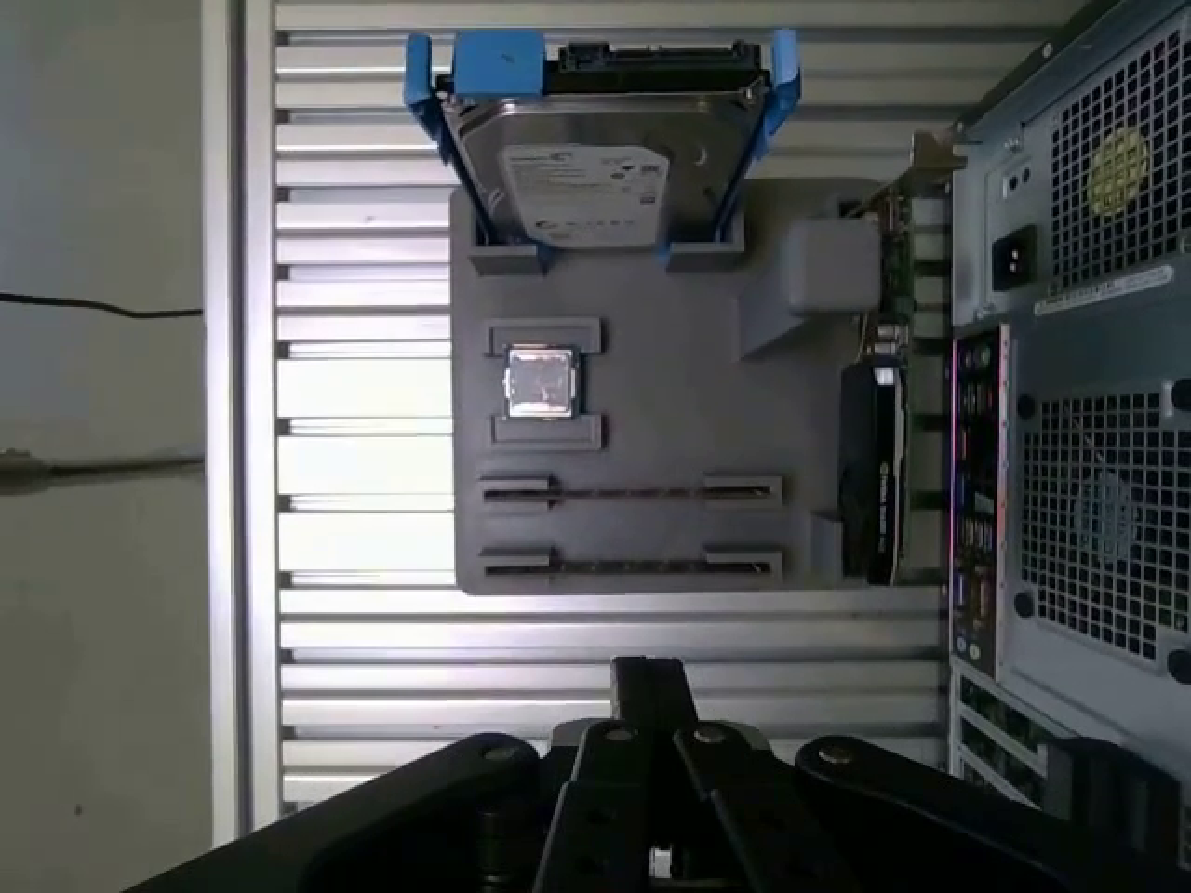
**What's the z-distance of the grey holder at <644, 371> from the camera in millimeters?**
About 367 millimetres

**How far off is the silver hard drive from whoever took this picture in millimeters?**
About 272 millimetres

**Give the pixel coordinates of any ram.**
<629, 495>

